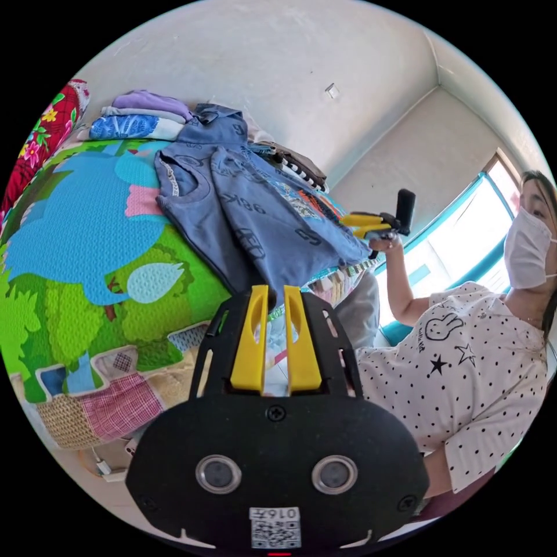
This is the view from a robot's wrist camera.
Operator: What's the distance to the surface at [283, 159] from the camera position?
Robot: ~733 mm
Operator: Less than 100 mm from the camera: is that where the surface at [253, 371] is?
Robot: yes
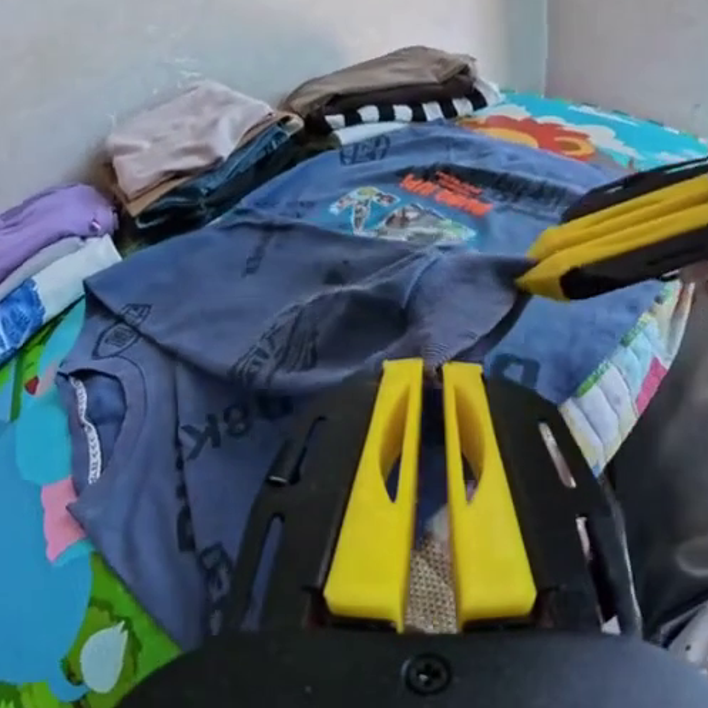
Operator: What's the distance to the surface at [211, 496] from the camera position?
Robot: ~325 mm
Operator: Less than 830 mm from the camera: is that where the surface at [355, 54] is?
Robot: no
